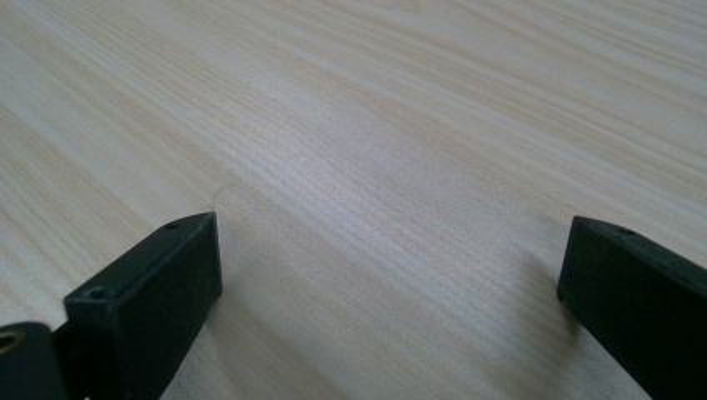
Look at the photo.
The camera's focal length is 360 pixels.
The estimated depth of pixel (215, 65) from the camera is 0.14 meters.
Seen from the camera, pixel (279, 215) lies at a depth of 0.11 meters.
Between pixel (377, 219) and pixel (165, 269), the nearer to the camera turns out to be pixel (165, 269).
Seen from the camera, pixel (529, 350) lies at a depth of 0.09 meters.
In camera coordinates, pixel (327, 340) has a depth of 0.09 meters.
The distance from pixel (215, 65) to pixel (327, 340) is 0.11 meters.
